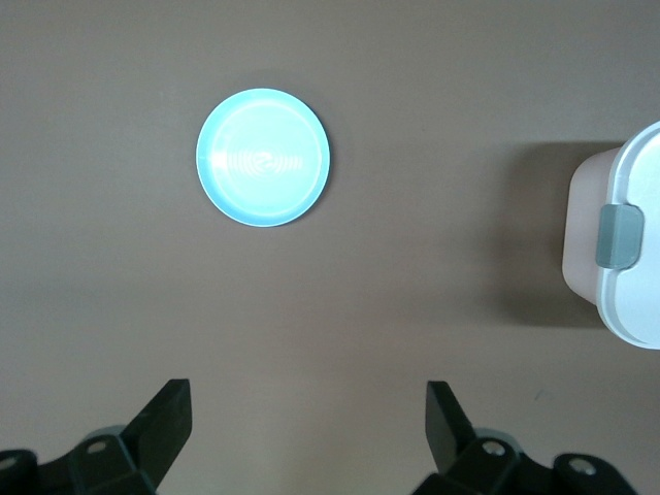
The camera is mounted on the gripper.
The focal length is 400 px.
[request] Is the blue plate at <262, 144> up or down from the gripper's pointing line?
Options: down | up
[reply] up
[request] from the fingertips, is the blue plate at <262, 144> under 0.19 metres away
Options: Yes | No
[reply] No
